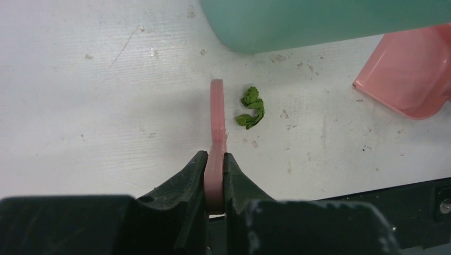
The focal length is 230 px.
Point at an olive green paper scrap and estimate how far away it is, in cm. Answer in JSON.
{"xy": [251, 108], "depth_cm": 31.4}
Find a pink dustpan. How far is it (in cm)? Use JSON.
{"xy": [409, 74], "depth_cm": 35.1}
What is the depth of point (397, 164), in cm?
38.5
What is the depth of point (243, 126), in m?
0.325
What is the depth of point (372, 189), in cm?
38.7
